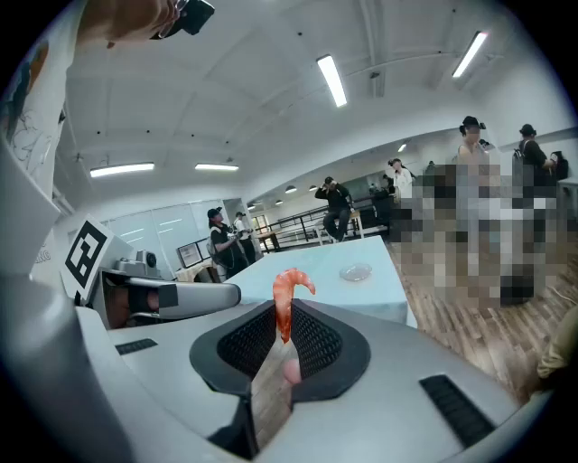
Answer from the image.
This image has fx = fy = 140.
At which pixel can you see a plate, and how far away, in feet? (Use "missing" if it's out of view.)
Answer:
<355, 271>, 1.9 feet
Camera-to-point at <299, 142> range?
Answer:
It's about 10.2 feet away.
